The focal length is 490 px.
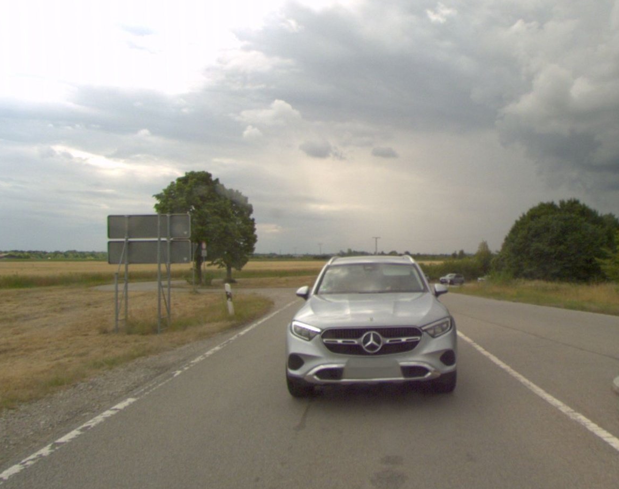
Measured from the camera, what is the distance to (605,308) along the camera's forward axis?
1451cm

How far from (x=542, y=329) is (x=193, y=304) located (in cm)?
1477

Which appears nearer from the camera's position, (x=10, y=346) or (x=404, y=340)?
(x=404, y=340)

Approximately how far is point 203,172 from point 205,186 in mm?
1064

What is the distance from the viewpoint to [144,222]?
13273 mm

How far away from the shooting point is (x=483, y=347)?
871cm

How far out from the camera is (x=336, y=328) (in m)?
4.89

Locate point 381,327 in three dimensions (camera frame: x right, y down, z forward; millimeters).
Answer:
(790, 878, 5043)

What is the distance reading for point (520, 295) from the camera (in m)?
24.4

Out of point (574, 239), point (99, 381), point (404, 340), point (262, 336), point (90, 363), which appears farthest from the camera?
point (574, 239)

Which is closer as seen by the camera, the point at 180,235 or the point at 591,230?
the point at 180,235

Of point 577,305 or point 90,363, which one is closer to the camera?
point 90,363

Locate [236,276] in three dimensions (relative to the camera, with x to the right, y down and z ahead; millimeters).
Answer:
(-7058, 3494, 53863)

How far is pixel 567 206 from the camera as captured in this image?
145 feet

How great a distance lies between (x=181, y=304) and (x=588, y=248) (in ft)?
99.2

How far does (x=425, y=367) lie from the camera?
15.9ft

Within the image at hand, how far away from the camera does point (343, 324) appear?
5.12m

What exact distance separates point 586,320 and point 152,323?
492 inches

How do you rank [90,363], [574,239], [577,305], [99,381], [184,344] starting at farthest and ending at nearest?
[574,239] > [577,305] > [184,344] > [90,363] > [99,381]

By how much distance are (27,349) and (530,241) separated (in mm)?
35490

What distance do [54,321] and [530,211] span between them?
43.5m

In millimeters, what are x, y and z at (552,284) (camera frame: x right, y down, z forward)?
(17090, 2750, 31274)

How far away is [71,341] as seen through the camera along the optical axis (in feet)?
40.9
